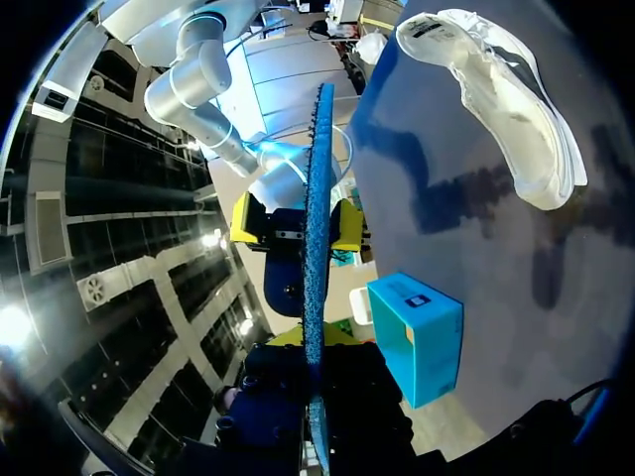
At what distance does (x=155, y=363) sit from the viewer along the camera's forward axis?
3051mm

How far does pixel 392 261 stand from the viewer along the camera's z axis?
2.575 feet

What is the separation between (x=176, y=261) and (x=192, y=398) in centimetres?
379.8

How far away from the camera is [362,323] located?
7.323ft

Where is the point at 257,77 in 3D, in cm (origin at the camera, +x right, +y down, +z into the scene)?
(-66.1, -187.1, 176.5)

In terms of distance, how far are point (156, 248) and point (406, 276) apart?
562.5 cm

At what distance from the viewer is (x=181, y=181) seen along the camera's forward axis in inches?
207.73

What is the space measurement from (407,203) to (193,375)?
619.7cm

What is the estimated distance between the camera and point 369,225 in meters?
0.98

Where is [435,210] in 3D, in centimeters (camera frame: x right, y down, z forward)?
(27.4, -7.4, 42.4)

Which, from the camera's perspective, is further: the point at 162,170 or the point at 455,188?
the point at 162,170

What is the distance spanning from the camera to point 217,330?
583.2 cm

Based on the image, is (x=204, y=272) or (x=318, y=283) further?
(x=204, y=272)

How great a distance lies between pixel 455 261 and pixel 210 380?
22.172ft

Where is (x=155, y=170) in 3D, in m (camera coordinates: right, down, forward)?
(-4.405, -1.999, 4.254)

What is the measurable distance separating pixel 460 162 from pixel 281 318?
2.73m

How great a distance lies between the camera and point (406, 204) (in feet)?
1.84

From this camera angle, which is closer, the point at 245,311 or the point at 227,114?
the point at 227,114

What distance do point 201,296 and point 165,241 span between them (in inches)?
78.81

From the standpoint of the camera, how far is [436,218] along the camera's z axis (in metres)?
0.43

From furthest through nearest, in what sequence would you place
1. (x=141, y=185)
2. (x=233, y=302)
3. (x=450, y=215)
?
(x=233, y=302) → (x=141, y=185) → (x=450, y=215)

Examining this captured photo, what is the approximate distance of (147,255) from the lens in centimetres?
389.0

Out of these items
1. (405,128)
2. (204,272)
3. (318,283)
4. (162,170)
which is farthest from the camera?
(204,272)
